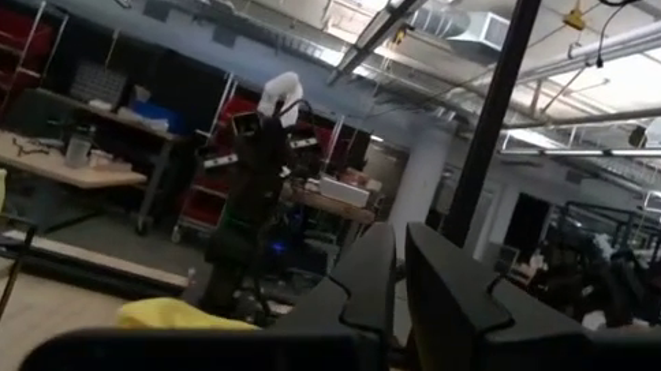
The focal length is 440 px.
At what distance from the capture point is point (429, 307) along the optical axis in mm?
86

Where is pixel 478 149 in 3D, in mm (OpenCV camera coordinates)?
(289, -71, 839)

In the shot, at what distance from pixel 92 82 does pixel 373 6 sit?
106.60 inches

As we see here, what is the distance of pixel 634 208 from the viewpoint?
478.3 centimetres

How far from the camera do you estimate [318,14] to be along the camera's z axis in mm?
4409

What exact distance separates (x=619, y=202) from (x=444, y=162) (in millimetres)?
2100

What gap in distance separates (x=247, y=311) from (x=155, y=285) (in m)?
0.17

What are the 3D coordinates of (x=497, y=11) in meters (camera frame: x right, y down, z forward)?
(1.521, -1.583, 3.843)

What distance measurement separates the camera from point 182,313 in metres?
0.65

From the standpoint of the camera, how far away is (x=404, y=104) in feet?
16.65

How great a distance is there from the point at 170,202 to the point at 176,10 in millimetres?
1955

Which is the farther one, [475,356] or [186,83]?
[186,83]

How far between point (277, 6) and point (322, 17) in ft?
1.49

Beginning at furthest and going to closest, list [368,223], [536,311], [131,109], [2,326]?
[131,109] → [368,223] → [2,326] → [536,311]

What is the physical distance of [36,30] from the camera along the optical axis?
13.572 feet

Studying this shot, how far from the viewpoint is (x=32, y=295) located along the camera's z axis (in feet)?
2.12

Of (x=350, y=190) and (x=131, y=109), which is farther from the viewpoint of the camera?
(x=131, y=109)

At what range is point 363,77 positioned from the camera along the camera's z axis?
5.00m

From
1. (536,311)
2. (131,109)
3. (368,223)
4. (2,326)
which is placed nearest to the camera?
(536,311)

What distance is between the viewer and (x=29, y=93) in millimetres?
3657

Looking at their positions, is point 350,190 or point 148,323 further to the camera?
point 350,190

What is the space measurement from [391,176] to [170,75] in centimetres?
252.3

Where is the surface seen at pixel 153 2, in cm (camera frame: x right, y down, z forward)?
(-176.5, -184.7, 450.8)
